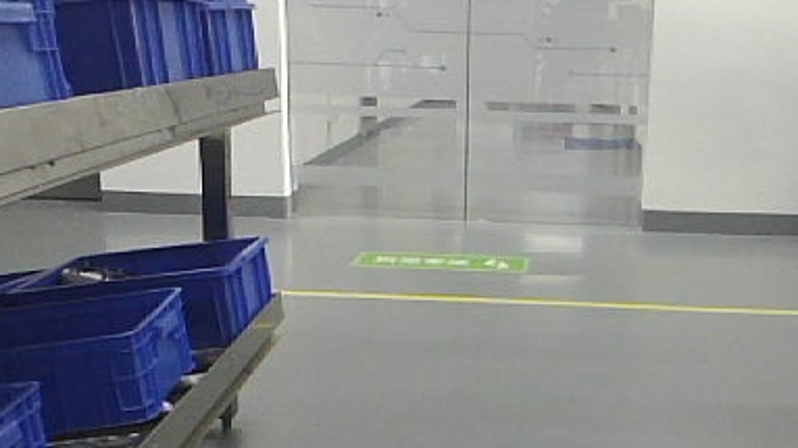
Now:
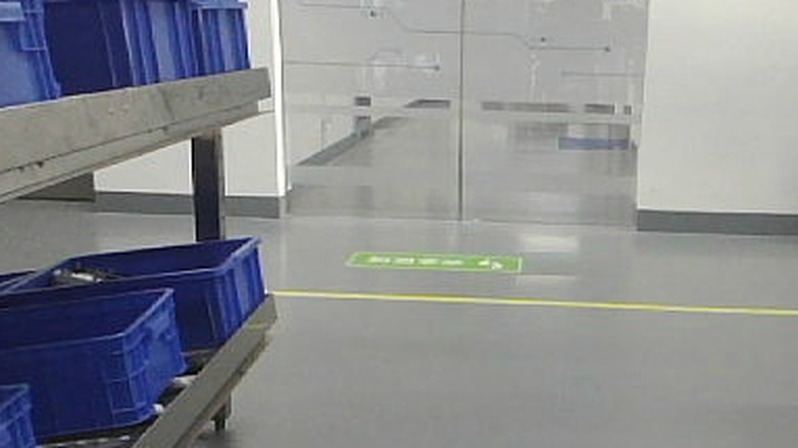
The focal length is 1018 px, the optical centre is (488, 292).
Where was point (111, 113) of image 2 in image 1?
[120, 113]
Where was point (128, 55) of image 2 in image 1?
[137, 55]
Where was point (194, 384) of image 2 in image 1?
[202, 382]
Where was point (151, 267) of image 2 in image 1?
[159, 266]
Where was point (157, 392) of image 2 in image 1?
[165, 390]
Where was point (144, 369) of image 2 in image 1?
[153, 368]
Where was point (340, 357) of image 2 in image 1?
[346, 356]
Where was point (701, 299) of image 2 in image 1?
[706, 299]
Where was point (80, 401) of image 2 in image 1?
[89, 398]
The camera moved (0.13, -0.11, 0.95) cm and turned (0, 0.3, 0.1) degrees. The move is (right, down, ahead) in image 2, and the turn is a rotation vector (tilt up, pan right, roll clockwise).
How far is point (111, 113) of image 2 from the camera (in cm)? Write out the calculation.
Same point in image 1: (120, 113)
Lens distortion: small
Corrected for the turn = (120, 113) rotated by (0, -0.3, -0.1) degrees = (114, 113)
Shift in x = 114 - 111 = 3 px, too small to triangulate
Depth by eye ≈ 144.1 cm
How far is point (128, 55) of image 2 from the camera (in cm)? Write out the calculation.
Same point in image 1: (137, 55)
Lens distortion: small
Corrected for the turn = (137, 55) rotated by (0, -0.3, -0.1) degrees = (131, 55)
Shift in x = 131 - 128 = 3 px, too small to triangulate
Depth by eye ≈ 158.2 cm
